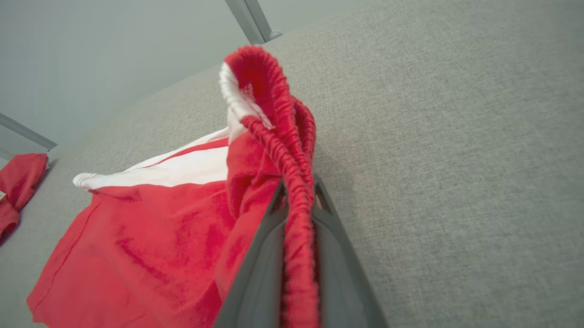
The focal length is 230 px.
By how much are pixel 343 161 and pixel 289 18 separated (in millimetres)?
557

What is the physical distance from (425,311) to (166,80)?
79.2cm

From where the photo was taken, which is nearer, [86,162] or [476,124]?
[476,124]

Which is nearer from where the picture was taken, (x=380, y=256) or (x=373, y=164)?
(x=380, y=256)

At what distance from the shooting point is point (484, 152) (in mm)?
122

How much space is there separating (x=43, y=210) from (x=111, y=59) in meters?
0.50

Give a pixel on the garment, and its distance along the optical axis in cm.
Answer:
(160, 228), 15.8 cm

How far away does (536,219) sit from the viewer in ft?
0.33

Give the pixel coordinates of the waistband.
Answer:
(292,150)

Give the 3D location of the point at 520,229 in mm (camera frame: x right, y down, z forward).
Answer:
(107, 31, 100)

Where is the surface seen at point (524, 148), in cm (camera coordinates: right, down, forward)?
(12.6, -0.8, 11.6)

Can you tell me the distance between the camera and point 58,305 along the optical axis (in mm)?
163

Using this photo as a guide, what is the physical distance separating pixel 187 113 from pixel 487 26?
30.3 cm

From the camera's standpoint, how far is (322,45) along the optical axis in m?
0.24

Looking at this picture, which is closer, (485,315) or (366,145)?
(485,315)

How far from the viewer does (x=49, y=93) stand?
0.68m

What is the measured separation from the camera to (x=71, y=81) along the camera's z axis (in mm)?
652

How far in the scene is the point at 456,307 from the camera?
3.82 inches

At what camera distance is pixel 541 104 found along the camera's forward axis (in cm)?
12.3
